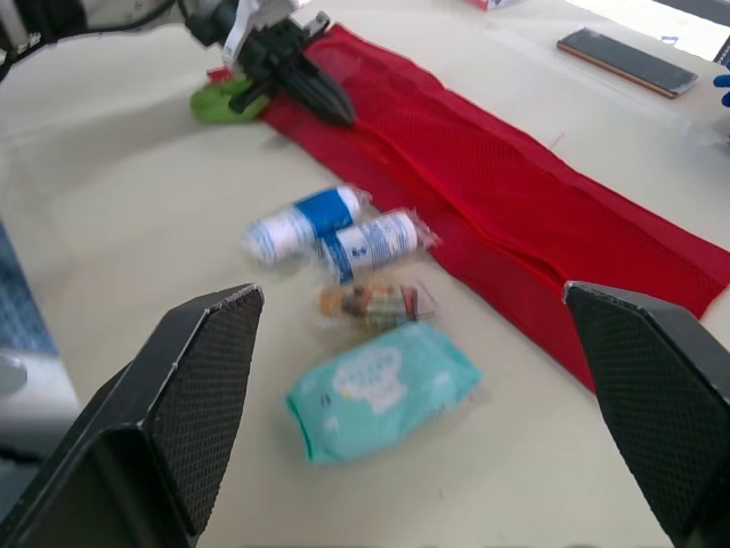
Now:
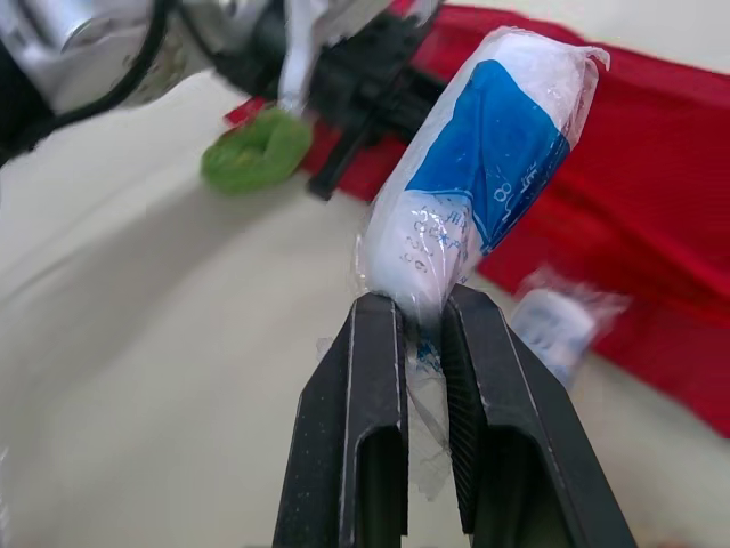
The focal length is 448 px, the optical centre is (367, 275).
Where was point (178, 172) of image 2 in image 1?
[174, 103]
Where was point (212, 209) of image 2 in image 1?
[198, 129]
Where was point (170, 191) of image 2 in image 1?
[167, 112]
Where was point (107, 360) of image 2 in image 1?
[114, 195]
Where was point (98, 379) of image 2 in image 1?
[107, 203]
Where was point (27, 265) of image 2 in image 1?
[48, 133]
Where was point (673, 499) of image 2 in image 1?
[419, 282]
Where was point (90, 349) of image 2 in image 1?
[101, 188]
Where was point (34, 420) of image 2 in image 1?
[57, 218]
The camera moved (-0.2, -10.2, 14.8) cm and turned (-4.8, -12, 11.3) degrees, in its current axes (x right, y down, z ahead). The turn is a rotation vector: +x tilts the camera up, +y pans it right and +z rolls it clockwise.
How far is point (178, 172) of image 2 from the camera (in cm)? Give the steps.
Match in image 1: (174, 103)
Lens distortion: small
With the camera's turn undone = (174, 103) rotated by (4.8, 12, -11.3) degrees = (241, 104)
Parallax in y = 104 - 172 = -68 px
Pixels from centre = 104 - 275 = -171 px
Depth = (focal length * move down - pixels from centre * move ahead) / parallax = (448 * (-10.2) - (-171) * 14.8) / (-68) = (-4569.6 - (-2530.8)) / (-68) = -2038.8 / (-68) = 30.0 cm
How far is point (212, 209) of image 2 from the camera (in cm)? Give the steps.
Match in image 1: (198, 129)
Lens distortion: small
With the camera's turn undone = (198, 129) rotated by (4.8, 12, -11.3) degrees = (268, 123)
Parallax in y = 123 - 209 = -86 px
Pixels from centre = 123 - 275 = -152 px
Depth = (focal length * move down - pixels from centre * move ahead) / parallax = (448 * (-10.2) - (-152) * 14.8) / (-86) = (-4569.6 - (-2249.6)) / (-86) = -2320 / (-86) = 27.0 cm
